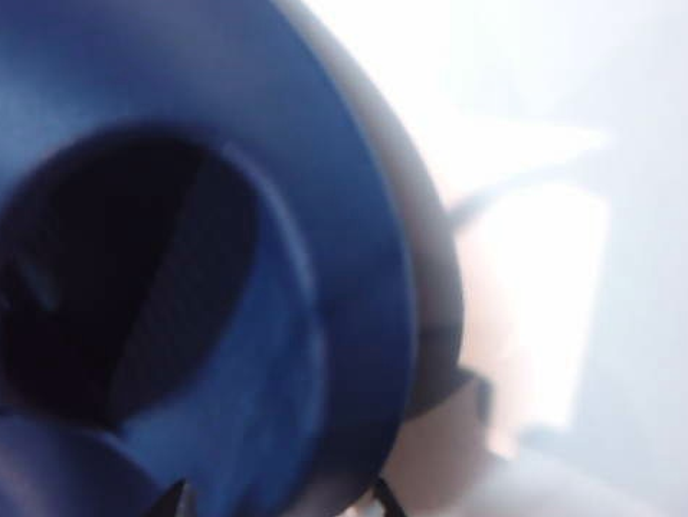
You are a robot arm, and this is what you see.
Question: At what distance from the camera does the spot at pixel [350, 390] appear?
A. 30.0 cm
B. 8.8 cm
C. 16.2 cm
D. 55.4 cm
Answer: B

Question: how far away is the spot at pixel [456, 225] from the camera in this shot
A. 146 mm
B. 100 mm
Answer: B

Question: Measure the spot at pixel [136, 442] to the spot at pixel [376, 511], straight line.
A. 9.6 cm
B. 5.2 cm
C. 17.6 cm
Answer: B

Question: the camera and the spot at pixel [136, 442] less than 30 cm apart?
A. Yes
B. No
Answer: A

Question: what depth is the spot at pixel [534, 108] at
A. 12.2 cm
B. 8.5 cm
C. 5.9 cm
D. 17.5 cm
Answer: B

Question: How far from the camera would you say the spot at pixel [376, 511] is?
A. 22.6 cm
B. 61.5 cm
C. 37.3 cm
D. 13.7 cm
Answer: D

